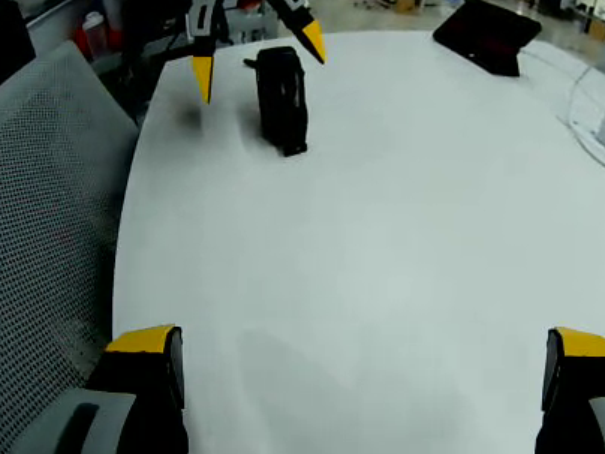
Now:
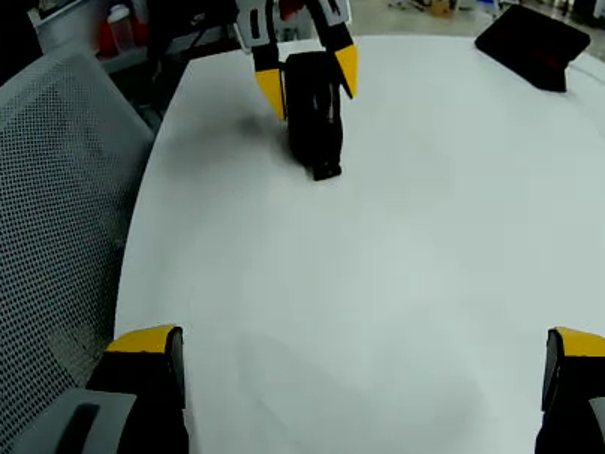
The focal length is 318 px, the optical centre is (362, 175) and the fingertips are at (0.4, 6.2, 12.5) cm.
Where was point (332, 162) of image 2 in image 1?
[300, 141]
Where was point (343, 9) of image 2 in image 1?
out of view
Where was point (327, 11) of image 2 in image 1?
out of view
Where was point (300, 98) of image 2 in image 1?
[269, 87]
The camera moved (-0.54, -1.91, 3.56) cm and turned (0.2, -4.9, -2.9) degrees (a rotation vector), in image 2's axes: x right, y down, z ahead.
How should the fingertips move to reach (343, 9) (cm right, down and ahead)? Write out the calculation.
In image 1: out of view, so can't triangulate
Estimated depth ≈ 25.2 cm
Right of the camera ≈ -1.7 cm
Down from the camera ≈ -14.5 cm
From the fingertips = (right, down, depth) − fingertips = (-1.7, -14.5, 25.2) − (0.4, 6.2, 12.5) = (-2.1, -20.7, 12.7) cm
If I closed now, would that point be between the fingertips? no
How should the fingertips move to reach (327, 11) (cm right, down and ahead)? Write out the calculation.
In image 1: out of view, so can't triangulate
Estimated depth ≈ 24.8 cm
Right of the camera ≈ -3.1 cm
Down from the camera ≈ -14.2 cm
From the fingertips = (right, down, depth) − fingertips = (-3.1, -14.2, 24.8) − (0.4, 6.2, 12.5) = (-3.5, -20.4, 12.3) cm
If I closed now, would that point be between the fingertips? no
